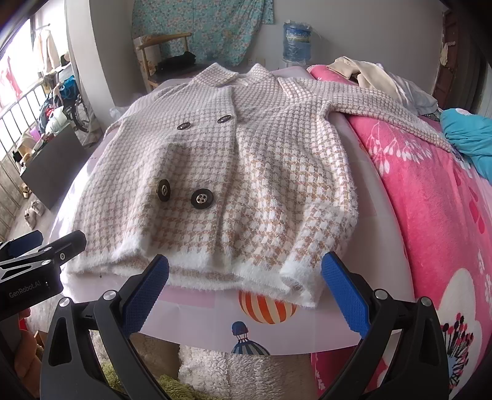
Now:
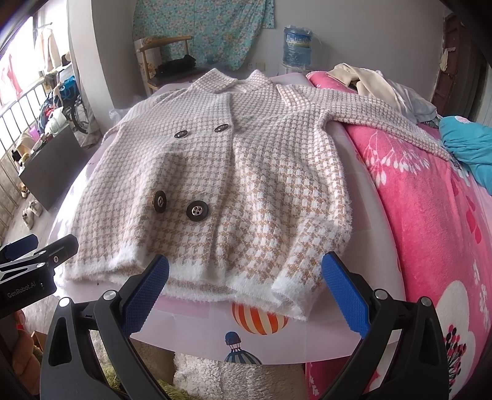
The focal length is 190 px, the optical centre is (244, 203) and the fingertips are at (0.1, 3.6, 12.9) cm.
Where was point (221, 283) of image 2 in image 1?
[228, 271]
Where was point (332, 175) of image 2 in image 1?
[336, 162]
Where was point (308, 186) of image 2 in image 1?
[313, 173]
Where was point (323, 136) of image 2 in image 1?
[326, 126]
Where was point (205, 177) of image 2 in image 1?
[209, 166]
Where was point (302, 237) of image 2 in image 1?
[308, 221]
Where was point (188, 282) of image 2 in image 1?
[193, 270]
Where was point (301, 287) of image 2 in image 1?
[310, 270]
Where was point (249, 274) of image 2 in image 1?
[256, 261]
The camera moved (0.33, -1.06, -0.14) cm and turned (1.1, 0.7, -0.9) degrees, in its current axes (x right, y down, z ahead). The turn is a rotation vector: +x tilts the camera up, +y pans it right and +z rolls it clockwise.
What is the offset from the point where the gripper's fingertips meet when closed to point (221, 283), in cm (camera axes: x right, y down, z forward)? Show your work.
Match in image 1: (228, 271)
Lens distortion: small
With the camera's turn undone = (228, 271) rotated by (-1.1, -0.7, 0.9) degrees = (224, 275)
Disparity in y = 275 − 283 = -8 px, too small to triangulate
Depth by eye ≈ 17.1 cm
Right of the camera ≈ -2.1 cm
Down from the camera ≈ 7.8 cm
Offset = (right, down, depth) − fingertips = (-2.1, 7.8, 17.1) − (0.1, 3.6, 12.9) = (-2.2, 4.2, 4.2) cm
Between the fingers? no
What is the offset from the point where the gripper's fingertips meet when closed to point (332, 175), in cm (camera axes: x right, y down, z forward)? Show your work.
Match in image 1: (336, 162)
Lens distortion: too large to triangulate
Depth by eye ≈ 22.7 cm
Right of the camera ≈ 11.6 cm
Down from the camera ≈ -3.7 cm
Offset = (right, down, depth) − fingertips = (11.6, -3.7, 22.7) − (0.1, 3.6, 12.9) = (11.5, -7.3, 9.8) cm
Between the fingers? no
